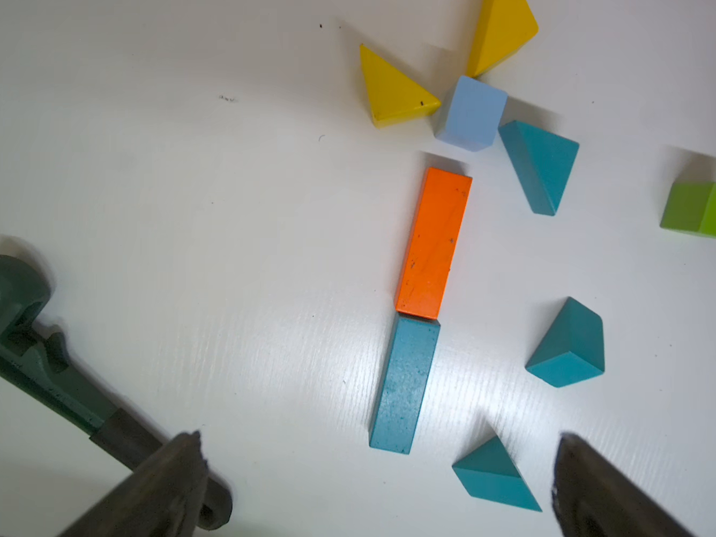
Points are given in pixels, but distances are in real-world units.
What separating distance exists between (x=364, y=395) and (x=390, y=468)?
0.058 m

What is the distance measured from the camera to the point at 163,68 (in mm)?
224

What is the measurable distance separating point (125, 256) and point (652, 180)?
355mm

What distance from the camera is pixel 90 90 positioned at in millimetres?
227

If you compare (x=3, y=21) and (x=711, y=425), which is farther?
(x=711, y=425)

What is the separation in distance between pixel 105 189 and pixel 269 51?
0.134 m

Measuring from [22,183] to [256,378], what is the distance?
18.9cm

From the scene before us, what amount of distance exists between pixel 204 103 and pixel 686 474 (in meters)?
0.429

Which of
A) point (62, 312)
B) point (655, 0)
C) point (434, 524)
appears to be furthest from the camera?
point (434, 524)

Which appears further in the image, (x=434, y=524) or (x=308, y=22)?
(x=434, y=524)

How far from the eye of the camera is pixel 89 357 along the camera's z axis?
0.853ft

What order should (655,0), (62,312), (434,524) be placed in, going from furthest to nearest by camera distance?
(434,524) > (62,312) > (655,0)

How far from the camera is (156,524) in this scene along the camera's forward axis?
0.269 feet

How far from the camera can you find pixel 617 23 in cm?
21.0

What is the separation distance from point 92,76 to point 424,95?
0.670 ft

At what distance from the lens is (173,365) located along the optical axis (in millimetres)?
260

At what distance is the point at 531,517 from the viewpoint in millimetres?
278

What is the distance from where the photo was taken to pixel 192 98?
0.227 m

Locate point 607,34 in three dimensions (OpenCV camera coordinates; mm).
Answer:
(159, -139, 212)

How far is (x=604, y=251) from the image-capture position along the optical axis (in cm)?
23.8

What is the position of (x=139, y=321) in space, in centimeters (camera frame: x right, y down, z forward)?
(-14.7, 3.3, 25.4)

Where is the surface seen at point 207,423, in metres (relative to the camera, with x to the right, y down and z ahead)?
(-0.106, 0.102, 0.268)

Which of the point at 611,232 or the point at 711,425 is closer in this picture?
the point at 611,232
